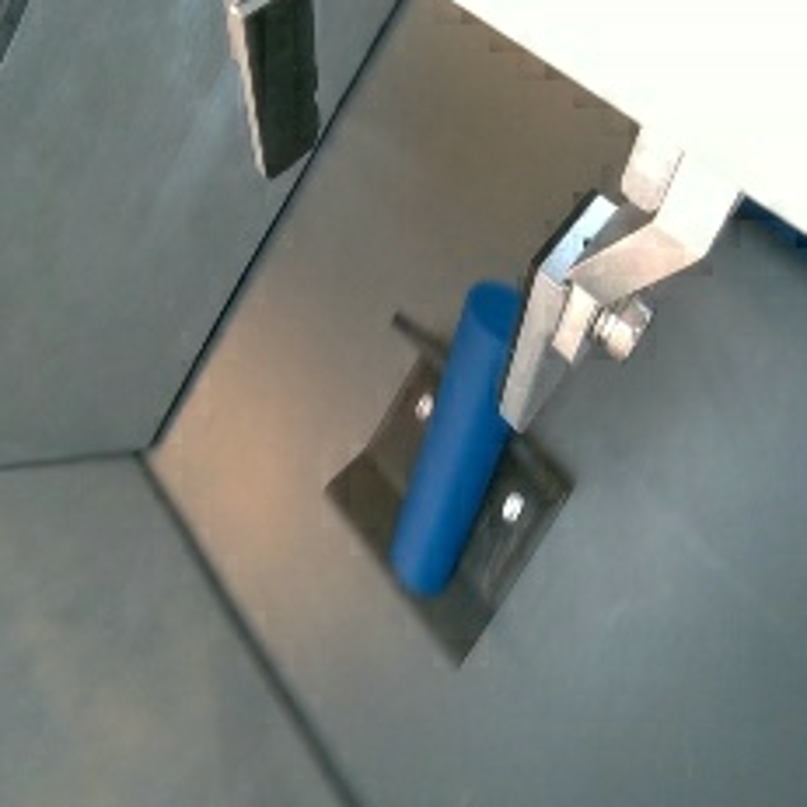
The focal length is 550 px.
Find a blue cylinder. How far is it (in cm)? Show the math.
Position in the image: (466, 438)
Opposite edges: (433, 430), (499, 450)
Size in pixels = sqrt((499 - 433)^2 + (450 - 430)^2) = 69 px
Physical size: about 3.5 cm
Distance from the camera = focal length * physical size / size in pixels = 550 * 3.5 / 69 = 27.9 cm
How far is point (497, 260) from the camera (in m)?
0.372
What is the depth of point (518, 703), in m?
0.340
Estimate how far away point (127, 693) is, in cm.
38.4
